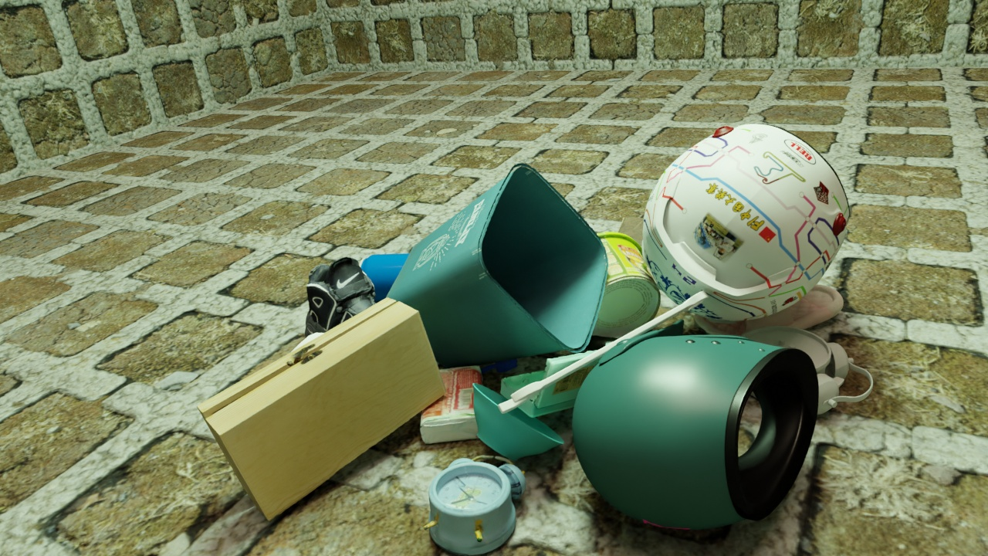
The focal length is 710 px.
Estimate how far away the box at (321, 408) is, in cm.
80.4
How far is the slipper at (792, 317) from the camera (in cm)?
98.9
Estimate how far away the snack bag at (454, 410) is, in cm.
88.0
